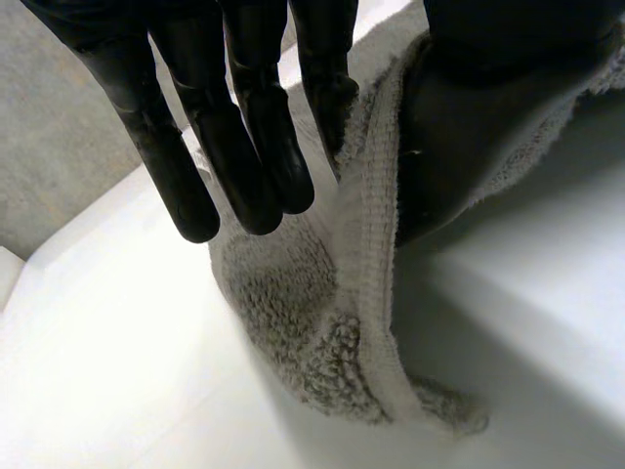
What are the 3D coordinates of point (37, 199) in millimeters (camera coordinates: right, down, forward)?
(-421, -58, 580)

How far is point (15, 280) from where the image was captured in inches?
20.69

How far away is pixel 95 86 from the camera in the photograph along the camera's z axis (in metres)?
0.554

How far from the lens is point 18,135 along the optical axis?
1.770ft

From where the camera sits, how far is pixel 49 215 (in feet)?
1.950

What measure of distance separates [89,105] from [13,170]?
145 mm

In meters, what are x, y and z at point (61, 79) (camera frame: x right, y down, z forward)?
(-0.356, -0.223, 0.535)

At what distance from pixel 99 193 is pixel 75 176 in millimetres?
41

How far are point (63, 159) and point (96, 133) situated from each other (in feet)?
0.204

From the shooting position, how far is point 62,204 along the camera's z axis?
59.7cm

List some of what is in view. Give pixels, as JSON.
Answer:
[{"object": "towel", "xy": [366, 244]}]

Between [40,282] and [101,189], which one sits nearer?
[40,282]

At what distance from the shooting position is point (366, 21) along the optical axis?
0.536 meters

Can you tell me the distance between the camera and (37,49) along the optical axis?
51.2 centimetres

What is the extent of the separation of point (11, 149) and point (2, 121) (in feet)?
0.128

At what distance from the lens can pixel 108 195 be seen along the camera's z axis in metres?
0.586
